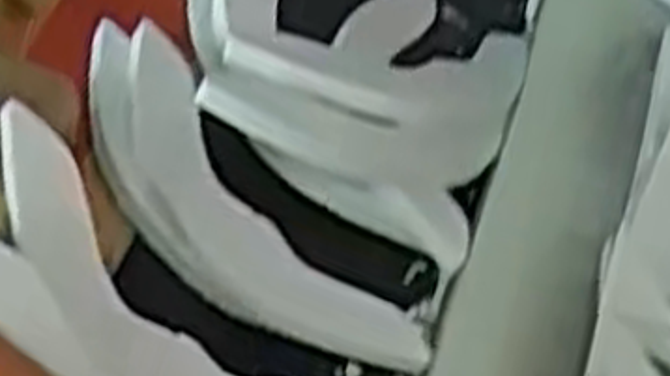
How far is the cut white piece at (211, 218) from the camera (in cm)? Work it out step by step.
Endpoints: (103, 21), (412, 374)
Physical size: about 19.9 cm
Size in pixels = sqrt((412 - 103)^2 + (374 - 21)^2) = 469 px
Focal length: about 1470 px
Depth = focal length * physical size / size in pixels = 1470 * 19.9 / 469 = 62.4 cm
